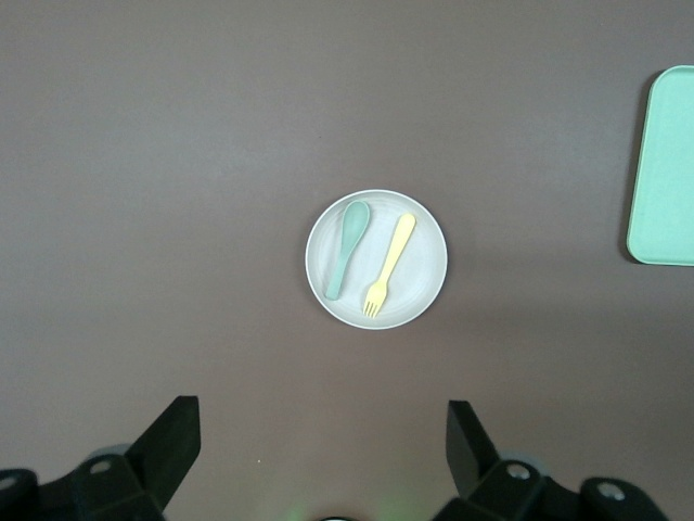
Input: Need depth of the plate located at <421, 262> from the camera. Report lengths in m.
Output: ~0.610 meters
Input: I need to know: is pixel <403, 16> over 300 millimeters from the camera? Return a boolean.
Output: true
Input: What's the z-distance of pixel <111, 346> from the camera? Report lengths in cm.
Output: ~64.9 centimeters
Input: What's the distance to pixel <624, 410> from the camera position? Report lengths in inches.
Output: ~25.1 inches
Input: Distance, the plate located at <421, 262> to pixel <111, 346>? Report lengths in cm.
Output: ~49.4 centimeters
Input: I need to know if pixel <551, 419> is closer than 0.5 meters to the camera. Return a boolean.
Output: false
